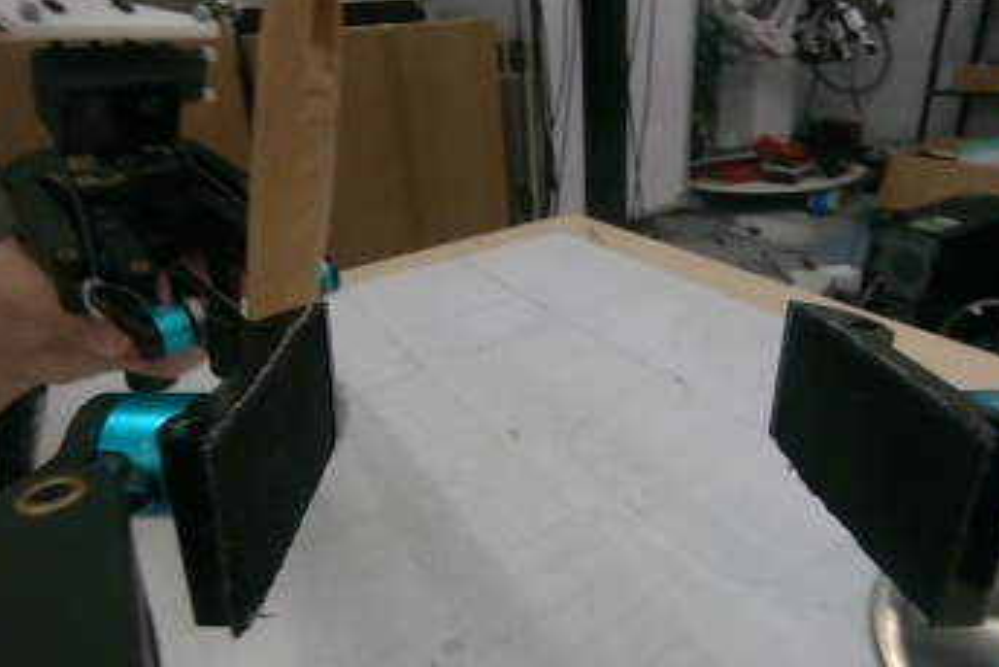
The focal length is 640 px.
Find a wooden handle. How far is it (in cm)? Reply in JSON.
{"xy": [301, 18], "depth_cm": 14.7}
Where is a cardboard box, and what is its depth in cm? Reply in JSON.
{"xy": [927, 179], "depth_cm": 222.9}
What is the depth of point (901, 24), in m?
2.886
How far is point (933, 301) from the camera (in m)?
1.474
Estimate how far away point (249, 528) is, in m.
0.069
